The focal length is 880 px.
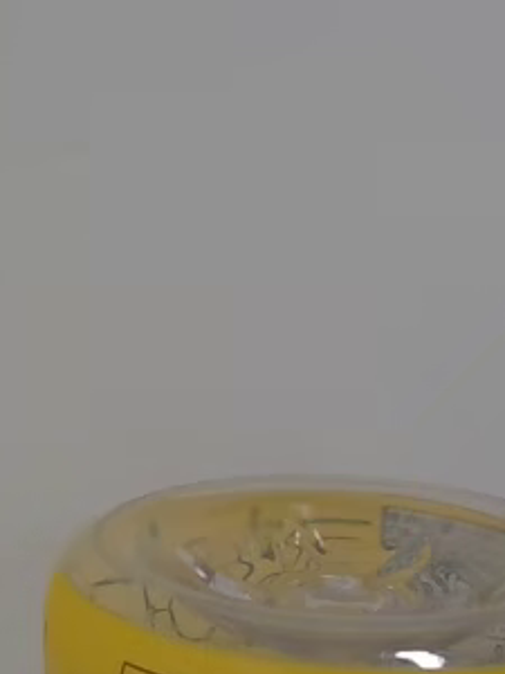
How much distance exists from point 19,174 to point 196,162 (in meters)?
0.045

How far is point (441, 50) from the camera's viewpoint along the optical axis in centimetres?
26.1

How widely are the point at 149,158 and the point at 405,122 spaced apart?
7.5 cm

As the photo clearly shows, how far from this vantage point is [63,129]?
0.234 metres

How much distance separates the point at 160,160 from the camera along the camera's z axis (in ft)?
0.784

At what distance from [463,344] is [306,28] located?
0.099 metres

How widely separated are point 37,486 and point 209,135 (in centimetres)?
10.2

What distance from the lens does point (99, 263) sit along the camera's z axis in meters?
0.232

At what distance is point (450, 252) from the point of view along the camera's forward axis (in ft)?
0.852

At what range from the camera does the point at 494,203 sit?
0.861 feet

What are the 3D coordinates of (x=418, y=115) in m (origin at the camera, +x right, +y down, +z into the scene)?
(0.048, -0.063, 0.259)

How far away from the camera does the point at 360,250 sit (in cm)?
25.3

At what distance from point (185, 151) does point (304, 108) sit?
36 mm

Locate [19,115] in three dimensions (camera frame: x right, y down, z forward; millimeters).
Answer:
(-57, -54, 232)

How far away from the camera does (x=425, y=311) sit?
257 mm

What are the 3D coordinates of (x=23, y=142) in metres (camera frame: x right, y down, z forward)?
(-0.056, -0.047, 0.231)

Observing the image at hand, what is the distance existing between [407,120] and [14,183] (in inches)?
4.33

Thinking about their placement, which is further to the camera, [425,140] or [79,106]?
[425,140]

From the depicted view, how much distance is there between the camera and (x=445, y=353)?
10.14 inches
